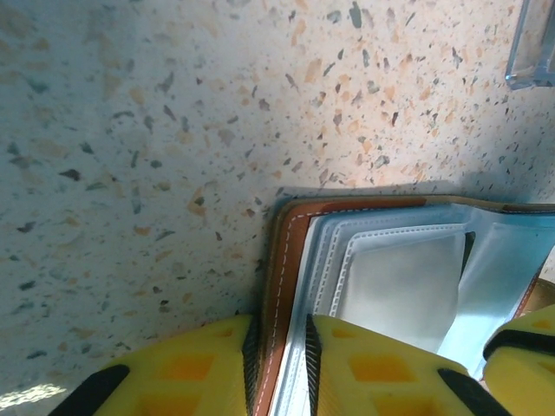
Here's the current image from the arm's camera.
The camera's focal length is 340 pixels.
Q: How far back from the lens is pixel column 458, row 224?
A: Roughly 11.4 cm from the viewpoint.
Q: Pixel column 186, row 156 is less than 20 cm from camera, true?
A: Yep.
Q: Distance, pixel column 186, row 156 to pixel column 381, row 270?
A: I get 6.6 cm.
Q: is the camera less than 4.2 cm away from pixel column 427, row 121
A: Nope.
